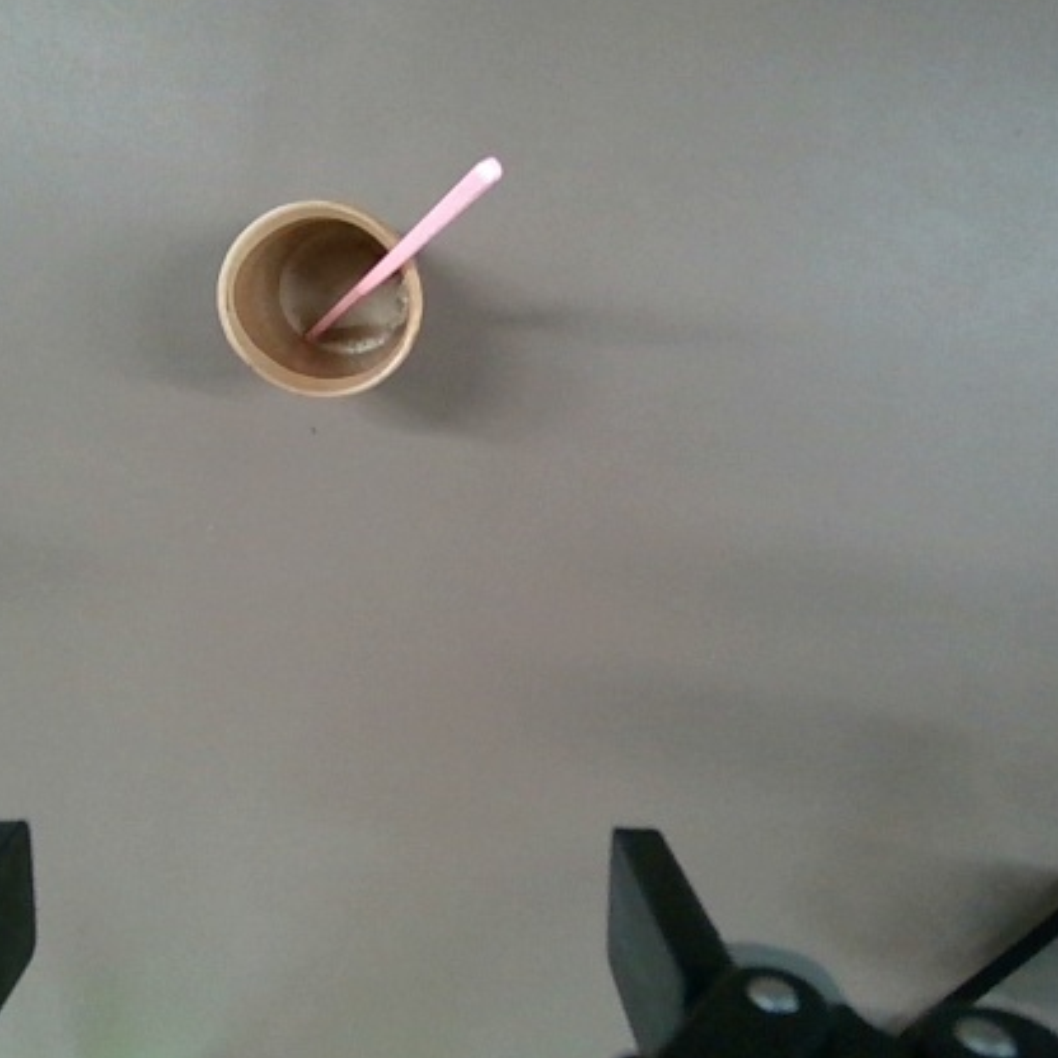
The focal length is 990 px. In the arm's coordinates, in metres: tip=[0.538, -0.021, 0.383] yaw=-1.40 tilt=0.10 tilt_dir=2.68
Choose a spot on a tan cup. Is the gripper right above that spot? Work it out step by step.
Tan cup: pixel (296, 265)
Spot straight below the gripper: (411, 460)
Gap right in the picture ≈ -0.057 m
Gap up in the picture ≈ 0.105 m
Picture right, in the arm's axes = (cos(yaw), sin(yaw)) = (cos(-1.40), sin(-1.40)) = (0.170, -0.985)
Picture up, in the arm's axes = (-sin(yaw), cos(yaw)) = (0.985, 0.170)
Move = gap right × picture right + gap up × picture up = -0.057 × (0.170, -0.985) + 0.105 × (0.985, 0.170) = (0.094, 0.074) m
Target = tip + move = (0.538, -0.021) + (0.094, 0.074) = (0.632, 0.053) m
Distance to move = √(0.094² + 0.074²) = 0.120 m
Lined up (within 0.02 m)? 0.120 ≥ 0.02, so no
